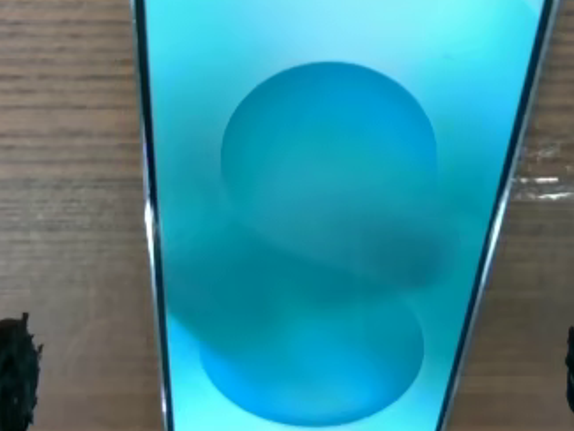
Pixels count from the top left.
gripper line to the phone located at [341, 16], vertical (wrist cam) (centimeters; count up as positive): 5
